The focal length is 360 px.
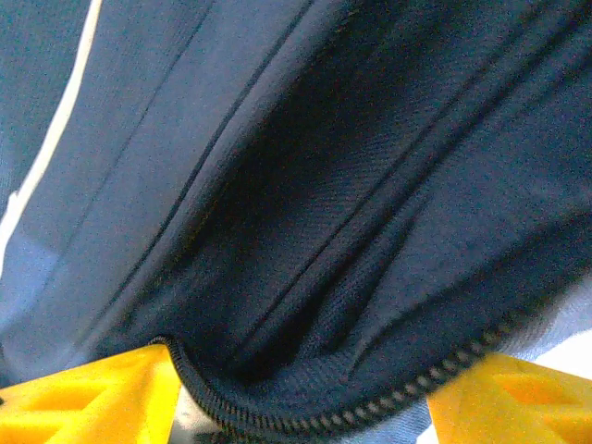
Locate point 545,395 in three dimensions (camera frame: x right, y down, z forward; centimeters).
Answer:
(4.8, 3.4, 7.0)

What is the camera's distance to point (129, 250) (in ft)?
0.39

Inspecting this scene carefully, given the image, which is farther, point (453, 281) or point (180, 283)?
point (180, 283)

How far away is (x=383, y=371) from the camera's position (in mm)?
75

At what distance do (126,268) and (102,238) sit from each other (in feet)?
0.05

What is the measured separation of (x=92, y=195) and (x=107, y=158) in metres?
0.01

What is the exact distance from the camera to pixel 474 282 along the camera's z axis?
7.4 cm

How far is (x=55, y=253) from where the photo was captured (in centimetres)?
13.4

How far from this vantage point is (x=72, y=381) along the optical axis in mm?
72

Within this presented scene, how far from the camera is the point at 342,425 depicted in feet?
0.24

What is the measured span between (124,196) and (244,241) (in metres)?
0.04

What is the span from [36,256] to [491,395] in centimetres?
15.5

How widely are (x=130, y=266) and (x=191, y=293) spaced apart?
2.2 cm

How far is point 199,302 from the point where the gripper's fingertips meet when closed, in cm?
4.0

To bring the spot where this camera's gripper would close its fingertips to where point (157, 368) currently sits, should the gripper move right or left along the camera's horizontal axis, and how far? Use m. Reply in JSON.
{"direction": "left", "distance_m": 0.033}

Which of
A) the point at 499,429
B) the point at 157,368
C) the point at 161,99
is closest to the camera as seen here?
the point at 499,429

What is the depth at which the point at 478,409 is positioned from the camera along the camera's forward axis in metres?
0.07

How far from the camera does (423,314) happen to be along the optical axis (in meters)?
0.08

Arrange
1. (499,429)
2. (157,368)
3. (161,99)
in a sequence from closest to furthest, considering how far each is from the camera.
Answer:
(499,429)
(157,368)
(161,99)

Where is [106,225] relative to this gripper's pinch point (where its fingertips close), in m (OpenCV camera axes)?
(-0.065, -0.034, 0.028)

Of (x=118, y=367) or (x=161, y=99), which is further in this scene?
(x=161, y=99)

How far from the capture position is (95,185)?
123 millimetres

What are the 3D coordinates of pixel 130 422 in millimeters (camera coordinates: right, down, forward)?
(-32, 39, 69)

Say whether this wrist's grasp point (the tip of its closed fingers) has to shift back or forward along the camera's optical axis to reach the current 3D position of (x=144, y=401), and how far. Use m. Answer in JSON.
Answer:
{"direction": "back", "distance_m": 0.019}

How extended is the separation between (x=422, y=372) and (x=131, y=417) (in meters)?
0.06

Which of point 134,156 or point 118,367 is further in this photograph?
point 134,156

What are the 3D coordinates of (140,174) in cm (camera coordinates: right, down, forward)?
(-5.0, -1.5, 11.4)
